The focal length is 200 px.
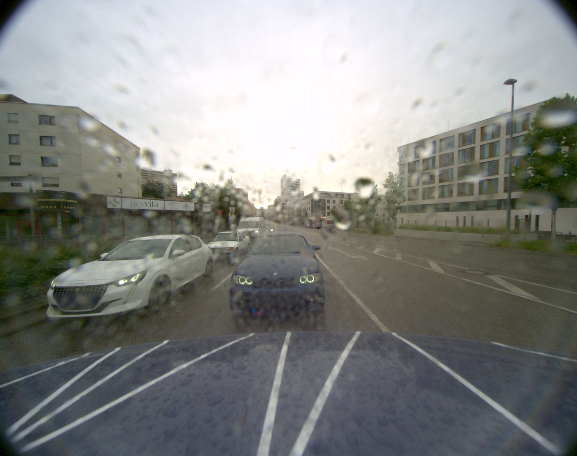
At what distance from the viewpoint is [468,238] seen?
48.4 ft

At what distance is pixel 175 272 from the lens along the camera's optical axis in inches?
186

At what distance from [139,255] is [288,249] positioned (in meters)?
3.83

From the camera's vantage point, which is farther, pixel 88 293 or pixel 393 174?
pixel 393 174

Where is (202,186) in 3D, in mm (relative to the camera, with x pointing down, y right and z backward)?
(-9251, -19005, -45716)

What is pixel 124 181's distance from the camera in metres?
37.5

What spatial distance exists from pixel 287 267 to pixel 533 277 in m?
7.51

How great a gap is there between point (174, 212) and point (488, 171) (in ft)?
169

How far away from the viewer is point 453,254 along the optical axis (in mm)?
10285

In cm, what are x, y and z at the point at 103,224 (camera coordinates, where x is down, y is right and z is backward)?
(-29, -1402, -1563)

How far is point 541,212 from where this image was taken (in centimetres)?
3278

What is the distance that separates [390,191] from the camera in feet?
76.5

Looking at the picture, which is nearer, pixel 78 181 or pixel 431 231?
pixel 431 231

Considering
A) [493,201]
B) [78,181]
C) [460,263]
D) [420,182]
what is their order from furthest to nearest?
[420,182] > [493,201] > [78,181] > [460,263]

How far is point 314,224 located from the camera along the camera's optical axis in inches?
2305

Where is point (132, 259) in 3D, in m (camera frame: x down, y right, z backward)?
(0.85, -4.15, -5.49)

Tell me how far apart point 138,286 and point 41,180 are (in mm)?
39109

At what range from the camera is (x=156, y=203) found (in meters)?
17.4

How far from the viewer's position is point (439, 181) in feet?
143

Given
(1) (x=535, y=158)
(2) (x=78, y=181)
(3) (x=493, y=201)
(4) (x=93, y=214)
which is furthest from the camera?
(3) (x=493, y=201)

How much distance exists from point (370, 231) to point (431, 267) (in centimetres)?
2234

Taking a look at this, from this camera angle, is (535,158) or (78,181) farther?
(78,181)

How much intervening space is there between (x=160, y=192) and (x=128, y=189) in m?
21.1
